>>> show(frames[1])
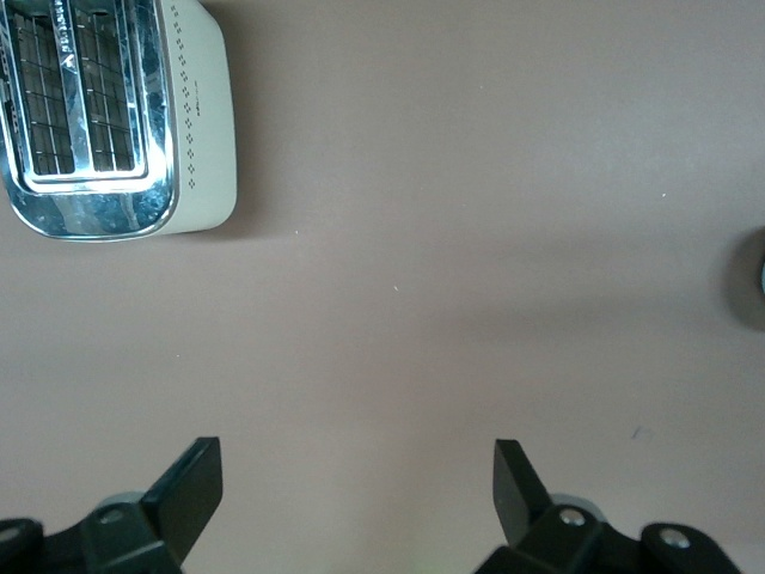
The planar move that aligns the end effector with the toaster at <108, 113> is 0.236 meters to the left and 0.199 meters up.
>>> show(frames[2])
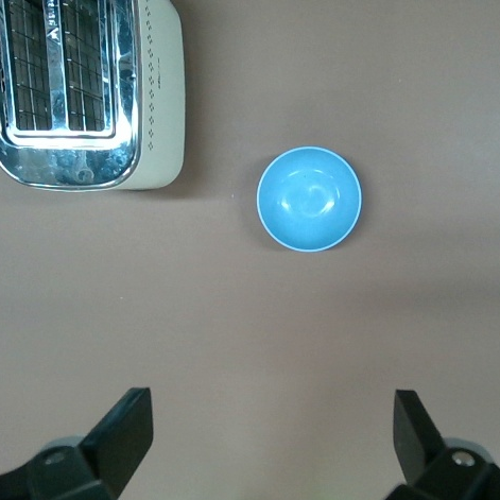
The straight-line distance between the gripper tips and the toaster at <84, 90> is 0.408 meters.
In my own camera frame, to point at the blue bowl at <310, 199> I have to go up.
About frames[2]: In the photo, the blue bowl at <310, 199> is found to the right of the gripper.
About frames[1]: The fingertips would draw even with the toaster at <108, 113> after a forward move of 0.260 meters.
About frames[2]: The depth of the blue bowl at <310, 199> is 0.569 meters.
